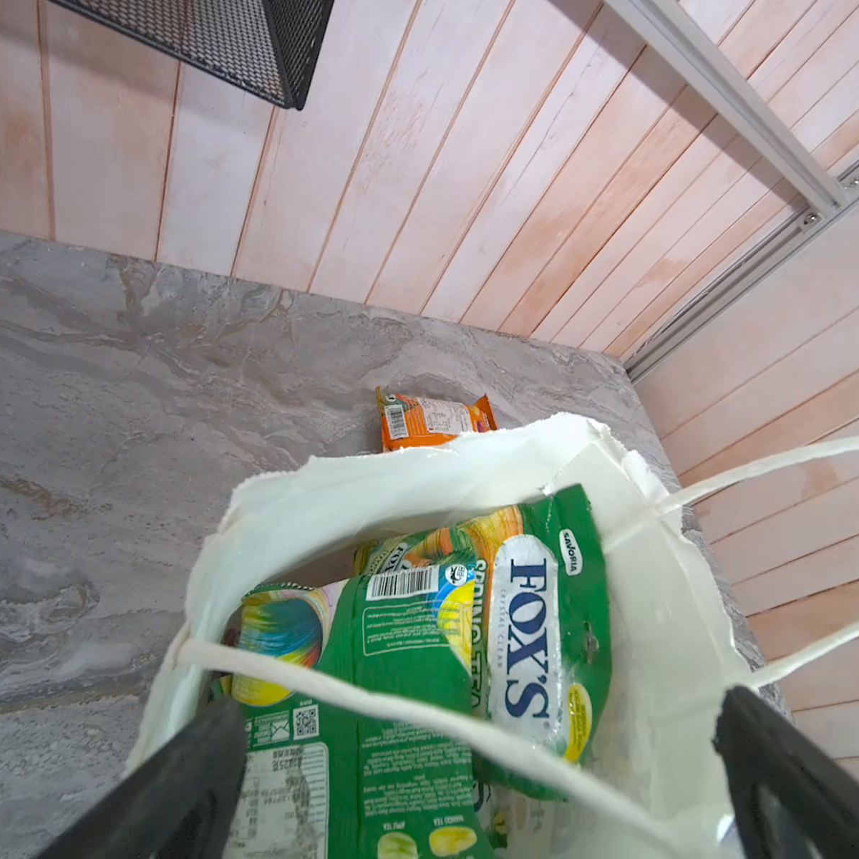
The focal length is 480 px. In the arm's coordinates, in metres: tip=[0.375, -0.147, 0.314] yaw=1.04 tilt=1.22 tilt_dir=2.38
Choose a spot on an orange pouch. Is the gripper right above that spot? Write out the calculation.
Orange pouch: pixel (420, 421)
Going straight down, the gripper lands at: (220, 812)
Offset right in the picture ≈ 0.085 m
Offset up in the picture ≈ 0.299 m
Picture right, in the arm's axes = (cos(yaw), sin(yaw)) = (cos(1.04), sin(1.04)) = (0.506, 0.862)
Picture up, in the arm's axes = (-sin(yaw), cos(yaw)) = (-0.862, 0.506)
Move = offset right × picture right + offset up × picture up = 0.085 × (0.506, 0.862) + 0.299 × (-0.862, 0.506) = (-0.215, 0.225) m
Goal = tip + move = (0.375, -0.147) + (-0.215, 0.225) = (0.160, 0.078) m
Distance to move = √((-0.215)² + 0.225²) = 0.311 m
Lined up (within 0.02 m)? 0.311 ≥ 0.02, so no
